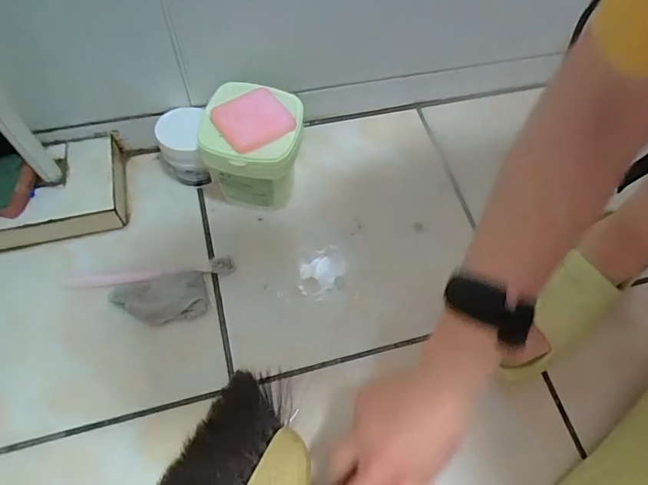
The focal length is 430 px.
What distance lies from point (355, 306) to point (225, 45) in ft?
0.984

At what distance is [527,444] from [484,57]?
0.462 m

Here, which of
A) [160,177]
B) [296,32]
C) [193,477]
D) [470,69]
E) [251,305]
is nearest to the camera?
[193,477]

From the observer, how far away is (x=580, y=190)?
271 millimetres

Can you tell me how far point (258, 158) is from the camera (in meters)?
0.414

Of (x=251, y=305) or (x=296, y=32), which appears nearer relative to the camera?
(x=296, y=32)

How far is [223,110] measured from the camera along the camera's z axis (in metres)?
0.420

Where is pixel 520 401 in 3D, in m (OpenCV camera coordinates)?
(0.193, 0.157, 0.426)

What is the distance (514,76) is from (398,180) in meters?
0.236

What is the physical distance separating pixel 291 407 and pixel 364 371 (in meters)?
0.079

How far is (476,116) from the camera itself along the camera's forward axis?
60.5cm

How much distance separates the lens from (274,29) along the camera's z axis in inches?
16.05

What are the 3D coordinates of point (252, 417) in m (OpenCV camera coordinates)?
(-0.065, 0.160, 0.394)

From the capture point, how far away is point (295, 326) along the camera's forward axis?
453 mm

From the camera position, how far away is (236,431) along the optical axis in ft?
1.273

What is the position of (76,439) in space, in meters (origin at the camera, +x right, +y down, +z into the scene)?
(-0.226, 0.180, 0.395)

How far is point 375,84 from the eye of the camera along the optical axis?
0.555m

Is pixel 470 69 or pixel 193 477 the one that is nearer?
pixel 193 477

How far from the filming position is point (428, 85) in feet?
1.924

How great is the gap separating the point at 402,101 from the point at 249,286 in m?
0.337

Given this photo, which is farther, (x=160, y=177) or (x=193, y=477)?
(x=160, y=177)

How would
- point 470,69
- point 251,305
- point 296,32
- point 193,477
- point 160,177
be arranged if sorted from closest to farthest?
point 193,477, point 296,32, point 251,305, point 160,177, point 470,69

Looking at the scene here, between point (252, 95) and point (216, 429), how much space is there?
31.8 cm
